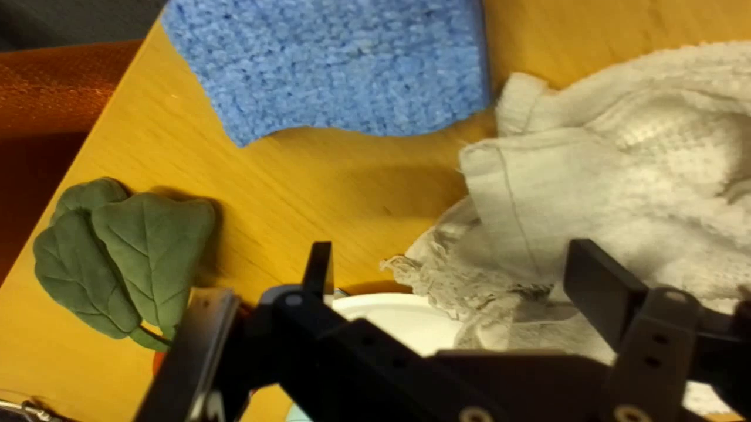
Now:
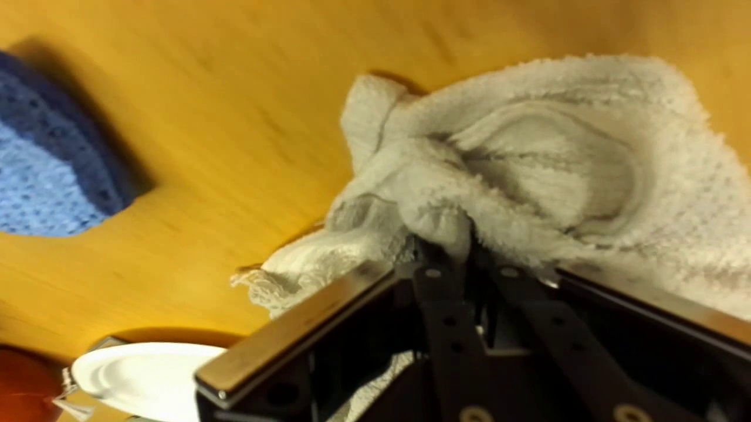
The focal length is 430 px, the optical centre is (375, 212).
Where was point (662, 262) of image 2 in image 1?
out of view
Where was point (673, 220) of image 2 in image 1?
out of view
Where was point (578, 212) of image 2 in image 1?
out of view
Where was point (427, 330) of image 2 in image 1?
on the gripper
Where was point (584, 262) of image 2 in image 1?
out of view
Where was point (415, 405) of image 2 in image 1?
on the gripper
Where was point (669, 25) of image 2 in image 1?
out of view
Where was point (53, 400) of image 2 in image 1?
hidden
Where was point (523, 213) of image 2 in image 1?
out of view
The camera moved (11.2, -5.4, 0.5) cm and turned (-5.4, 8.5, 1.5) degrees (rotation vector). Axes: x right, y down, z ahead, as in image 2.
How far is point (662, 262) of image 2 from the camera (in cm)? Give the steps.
Same point in image 1: out of view, so can't triangulate
Depth ~ 13.8 cm
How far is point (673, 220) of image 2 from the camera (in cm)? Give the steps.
Same point in image 1: out of view, so can't triangulate
Depth ~ 13.3 cm
